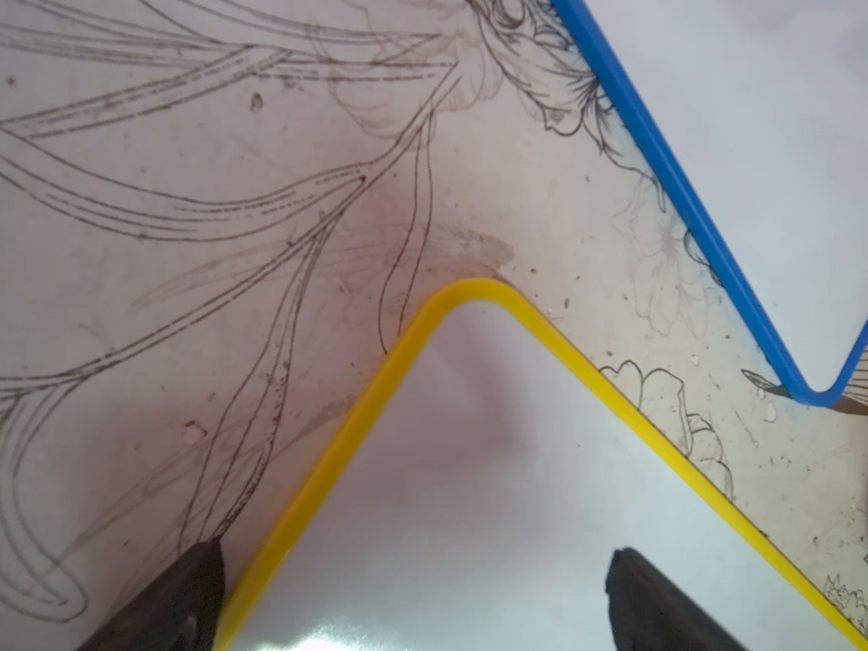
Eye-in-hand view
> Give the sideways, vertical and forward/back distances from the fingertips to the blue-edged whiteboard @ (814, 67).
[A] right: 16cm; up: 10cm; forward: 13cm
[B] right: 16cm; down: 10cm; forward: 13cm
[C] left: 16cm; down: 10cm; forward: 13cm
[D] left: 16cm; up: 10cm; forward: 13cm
[A] right: 16cm; up: 10cm; forward: 13cm
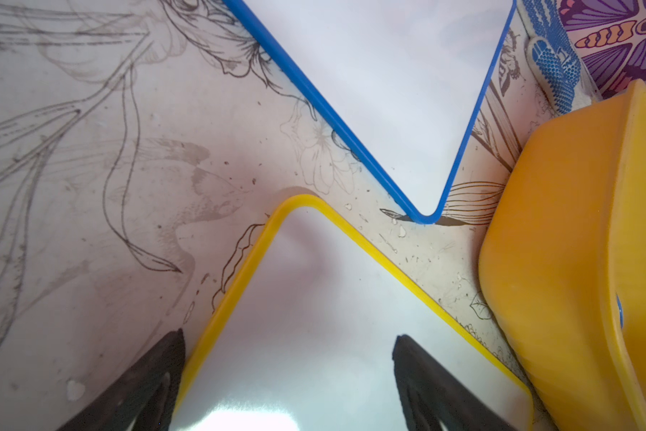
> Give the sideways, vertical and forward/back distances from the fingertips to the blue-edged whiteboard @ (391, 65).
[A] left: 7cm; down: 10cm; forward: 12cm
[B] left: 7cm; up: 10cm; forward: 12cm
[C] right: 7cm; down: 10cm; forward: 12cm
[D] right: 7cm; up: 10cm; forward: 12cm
[D] right: 7cm; up: 10cm; forward: 12cm
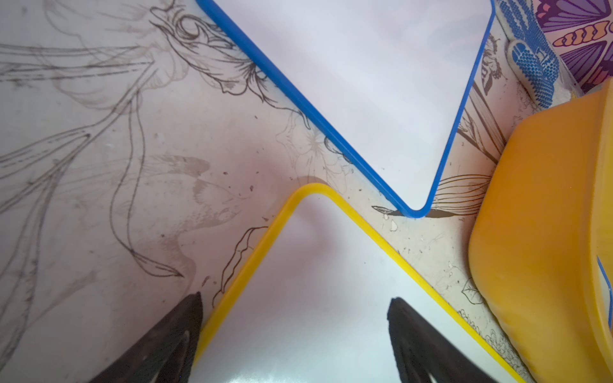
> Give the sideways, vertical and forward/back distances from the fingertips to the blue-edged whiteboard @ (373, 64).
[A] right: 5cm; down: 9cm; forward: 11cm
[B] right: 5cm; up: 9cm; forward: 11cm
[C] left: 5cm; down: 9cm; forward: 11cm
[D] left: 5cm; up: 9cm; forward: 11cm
[B] right: 5cm; up: 9cm; forward: 11cm
